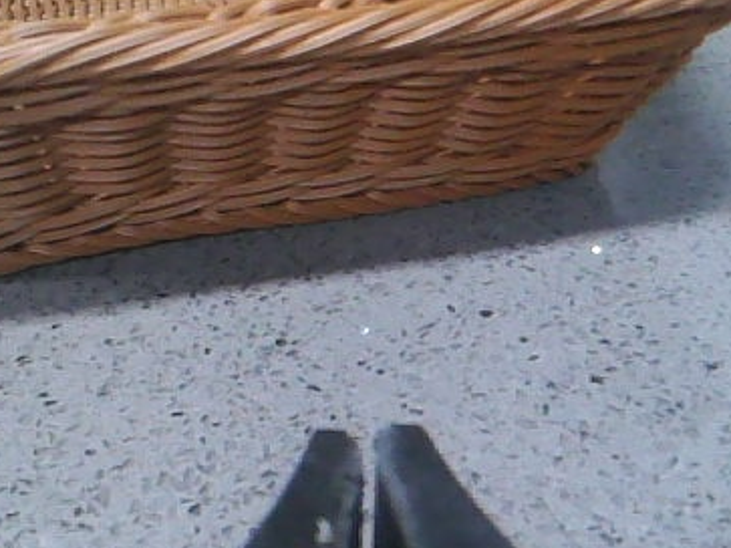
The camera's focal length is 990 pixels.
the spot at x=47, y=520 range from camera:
17 cm
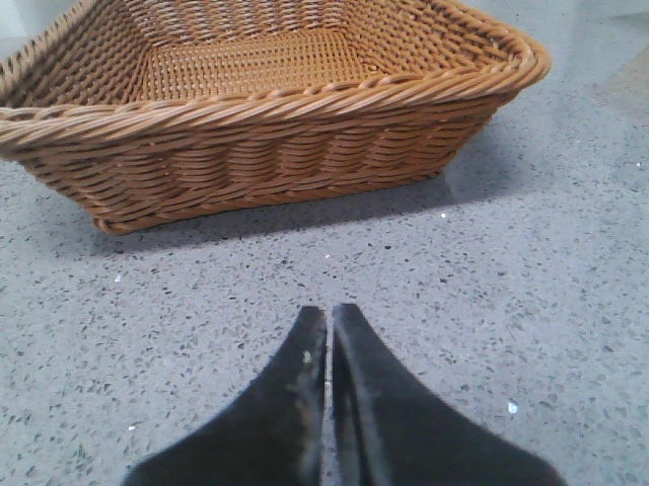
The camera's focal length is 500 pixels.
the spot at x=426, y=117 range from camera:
20 cm
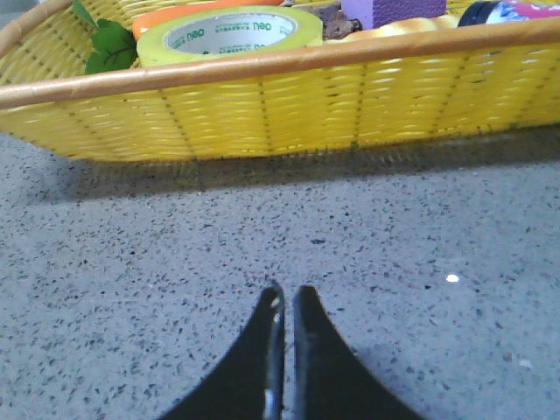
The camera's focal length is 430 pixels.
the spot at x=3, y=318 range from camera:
17 cm
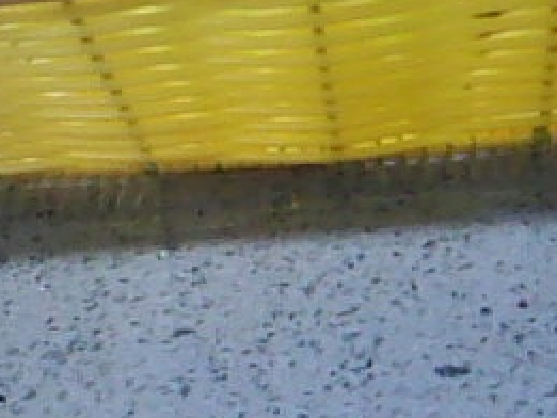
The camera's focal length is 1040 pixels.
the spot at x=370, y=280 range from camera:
21 cm
